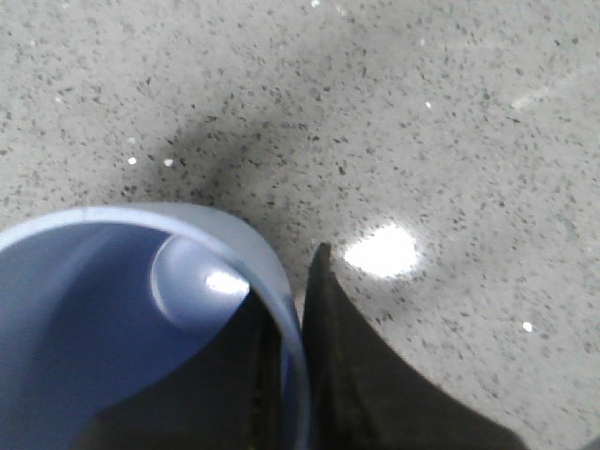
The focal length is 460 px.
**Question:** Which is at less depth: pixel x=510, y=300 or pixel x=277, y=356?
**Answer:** pixel x=277, y=356

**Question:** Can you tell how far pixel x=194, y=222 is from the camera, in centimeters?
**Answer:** 9.8

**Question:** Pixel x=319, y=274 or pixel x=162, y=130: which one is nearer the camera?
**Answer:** pixel x=319, y=274

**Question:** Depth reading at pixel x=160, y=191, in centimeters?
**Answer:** 19.4

